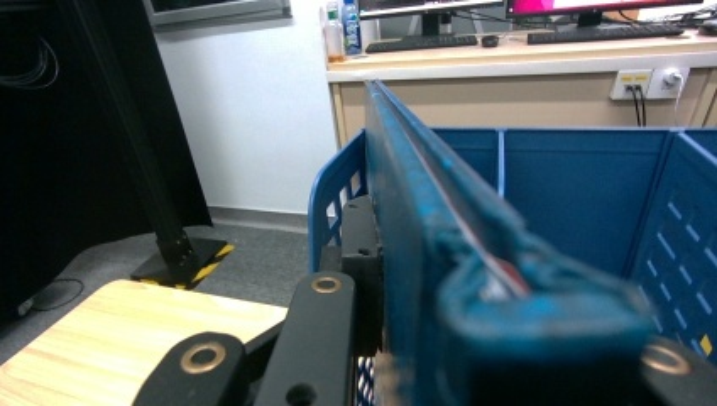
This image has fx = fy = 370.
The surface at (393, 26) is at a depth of 1.7 m.
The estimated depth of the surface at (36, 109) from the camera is 1.2 m.
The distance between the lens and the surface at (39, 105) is 1.2 m.
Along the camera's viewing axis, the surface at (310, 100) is 1.4 m out.
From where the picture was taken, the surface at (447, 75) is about 1.2 m away.
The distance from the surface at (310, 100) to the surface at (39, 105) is 0.9 m.
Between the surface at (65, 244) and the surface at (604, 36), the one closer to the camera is the surface at (604, 36).
